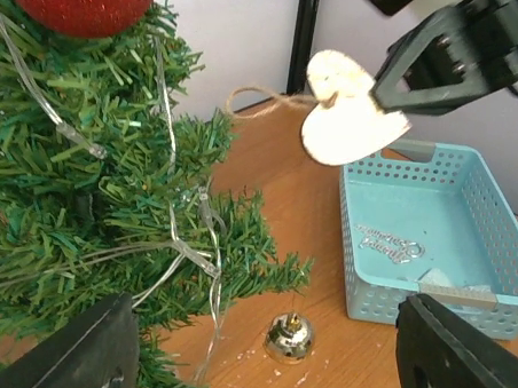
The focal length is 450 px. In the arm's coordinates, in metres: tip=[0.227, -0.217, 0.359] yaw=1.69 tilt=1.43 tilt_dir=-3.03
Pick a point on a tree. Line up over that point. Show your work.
Tree: pixel (57, 227)
Going straight down, the gripper lands: below the picture
Gap right in the picture ≈ -0.085 m
Gap up in the picture ≈ 0.082 m
Picture right, in the arm's axes = (cos(yaw), sin(yaw)) = (cos(1.69), sin(1.69)) = (-0.119, 0.993)
Picture up, in the arm's axes = (-sin(yaw), cos(yaw)) = (-0.993, -0.119)
Move = gap right × picture right + gap up × picture up = -0.085 × (-0.119, 0.993) + 0.082 × (-0.993, -0.119) = (-0.071, -0.094) m
Goal = tip + move = (0.227, -0.217) + (-0.071, -0.094) = (0.156, -0.311) m
Distance to move = √((-0.071)² + (-0.094)²) = 0.118 m
Lined up before moving (within 0.02 m)? 0.118 ≥ 0.02, so no
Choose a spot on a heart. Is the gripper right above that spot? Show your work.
Heart: pixel (346, 128)
Going straight down, the gripper lands: below the picture
Gap right in the picture ≈ 0.053 m
Gap up in the picture ≈ 0.185 m
Picture right, in the arm's axes = (cos(yaw), sin(yaw)) = (cos(1.69), sin(1.69)) = (-0.119, 0.993)
Picture up, in the arm's axes = (-sin(yaw), cos(yaw)) = (-0.993, -0.119)
Move = gap right × picture right + gap up × picture up = 0.053 × (-0.119, 0.993) + 0.185 × (-0.993, -0.119) = (-0.190, 0.031) m
Goal = tip + move = (0.227, -0.217) + (-0.190, 0.031) = (0.037, -0.186) m
Distance to move = √((-0.190)² + 0.031²) = 0.193 m
Lined up (within 0.02 m)? 0.193 ≥ 0.02, so no
